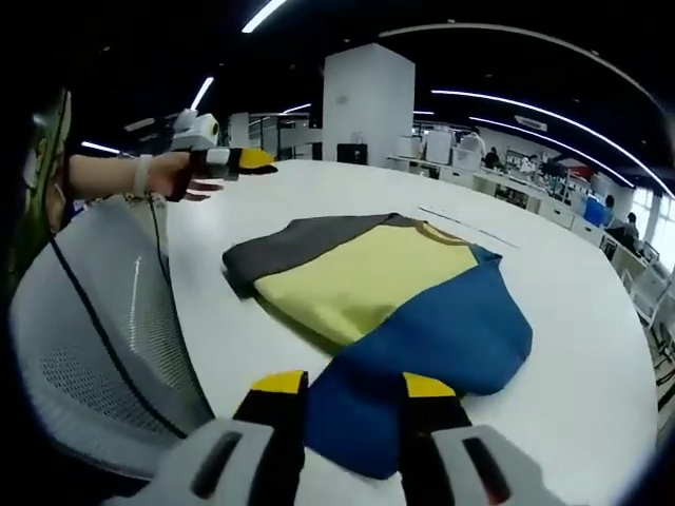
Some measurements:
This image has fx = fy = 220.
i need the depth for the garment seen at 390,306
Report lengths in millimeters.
Roughly 187 millimeters

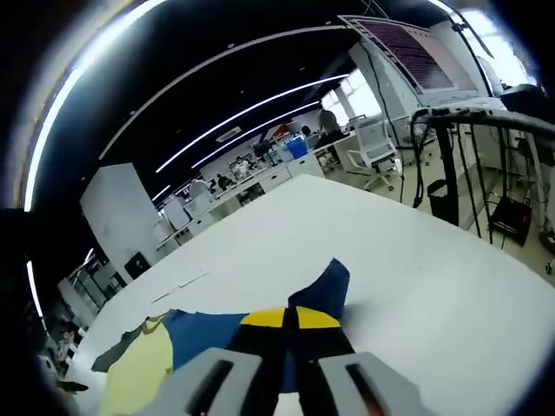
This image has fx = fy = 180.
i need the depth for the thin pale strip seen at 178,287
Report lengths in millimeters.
Roughly 475 millimeters

